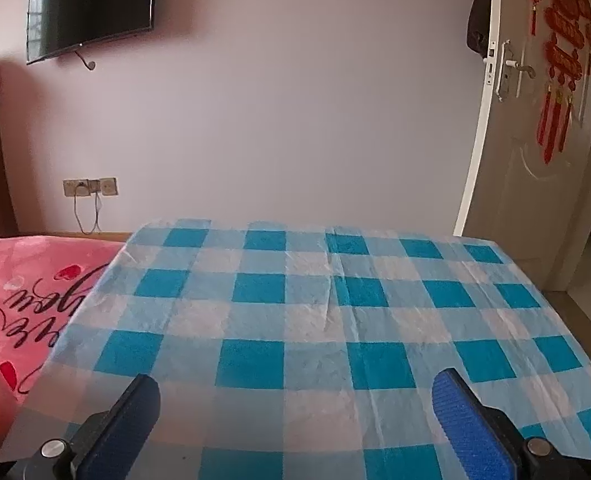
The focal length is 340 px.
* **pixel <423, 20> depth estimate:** 1.13m
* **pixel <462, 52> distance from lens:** 1.18m
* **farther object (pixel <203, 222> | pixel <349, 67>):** Pixel <349, 67>
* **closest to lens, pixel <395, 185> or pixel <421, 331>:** Pixel <421, 331>
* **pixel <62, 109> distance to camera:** 1.31m
